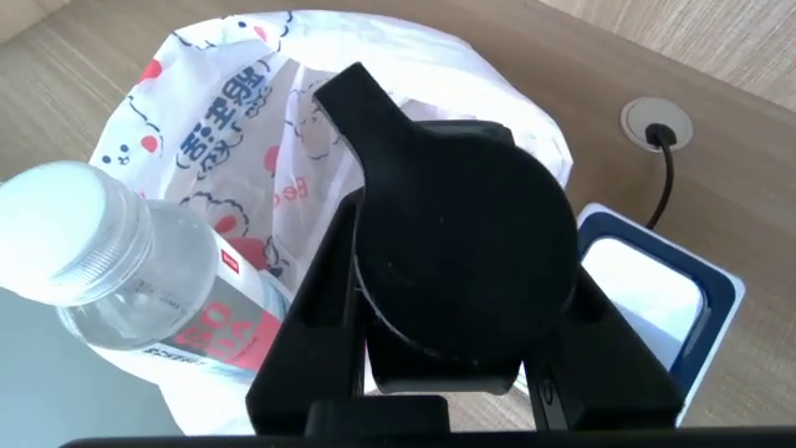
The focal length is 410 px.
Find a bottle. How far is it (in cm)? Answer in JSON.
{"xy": [112, 255], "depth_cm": 11.5}
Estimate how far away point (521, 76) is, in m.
0.388
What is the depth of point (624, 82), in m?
0.377
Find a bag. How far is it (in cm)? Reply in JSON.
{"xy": [219, 143], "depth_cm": 33.8}
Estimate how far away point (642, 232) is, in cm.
23.7
